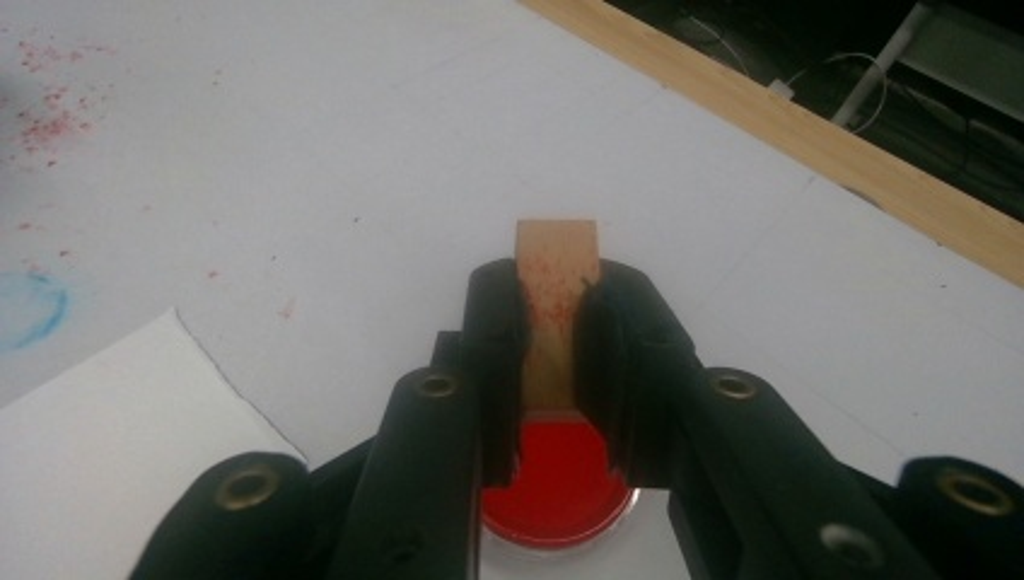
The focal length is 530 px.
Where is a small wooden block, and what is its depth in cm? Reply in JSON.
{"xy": [556, 242], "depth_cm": 9.8}
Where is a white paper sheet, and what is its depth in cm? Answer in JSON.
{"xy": [114, 433], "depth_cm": 20.3}
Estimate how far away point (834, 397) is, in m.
0.245
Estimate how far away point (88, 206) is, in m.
0.266
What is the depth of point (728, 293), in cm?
27.4
